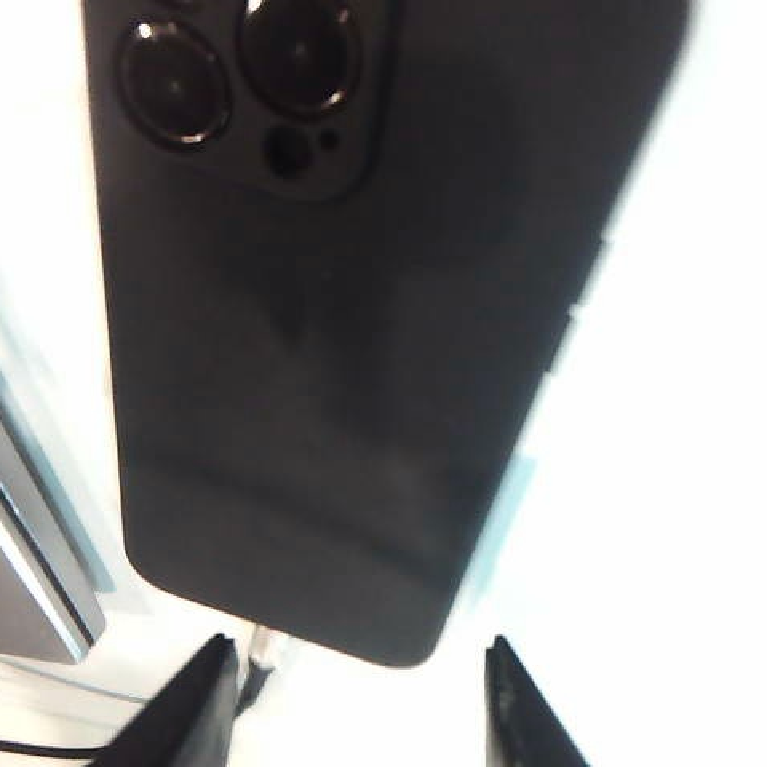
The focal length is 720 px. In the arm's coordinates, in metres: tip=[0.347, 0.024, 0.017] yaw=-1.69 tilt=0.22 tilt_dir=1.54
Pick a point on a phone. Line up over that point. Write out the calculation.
Phone: at (357, 192)
Going straight down, the gripper lands at: (443, 452)
Error right in the image ≈ -0.013 m
Error up in the image ≈ 0.048 m
Image right, in the arm's axes = (cos(yaw), sin(yaw)) = (cos(-1.69), sin(-1.69)) = (-0.119, -0.993)
Image up, in the arm's axes = (-sin(yaw), cos(yaw)) = (0.993, -0.119)
Move = error right × image right + error up × image up = -0.013 × (-0.119, -0.993) + 0.048 × (0.993, -0.119) = (0.049, 0.007) m
New position = tip + move = (0.347, 0.024) + (0.049, 0.007) = (0.396, 0.031) m
Distance to move = √(0.049² + 0.007²) = 0.049 m
Lined up to begin with (within 0.02 m)? 0.049 ≥ 0.02, so no
